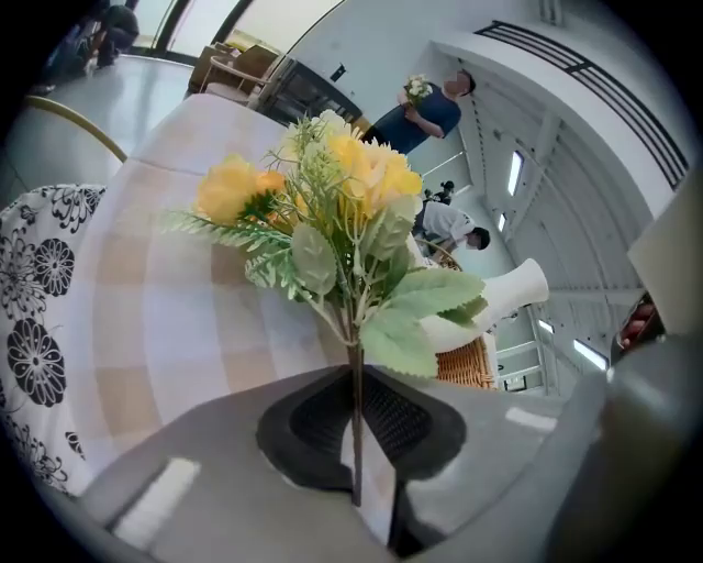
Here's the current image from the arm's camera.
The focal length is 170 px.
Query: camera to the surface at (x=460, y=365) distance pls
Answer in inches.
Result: 9.3 in
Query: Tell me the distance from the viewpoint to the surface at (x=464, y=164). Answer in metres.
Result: 3.440 m
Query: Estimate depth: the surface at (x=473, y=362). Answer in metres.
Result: 0.219 m
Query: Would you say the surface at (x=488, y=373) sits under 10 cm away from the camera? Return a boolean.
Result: False
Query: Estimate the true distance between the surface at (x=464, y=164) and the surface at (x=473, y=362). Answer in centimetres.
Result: 546.4 cm
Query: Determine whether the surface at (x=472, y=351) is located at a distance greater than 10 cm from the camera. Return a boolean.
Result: True
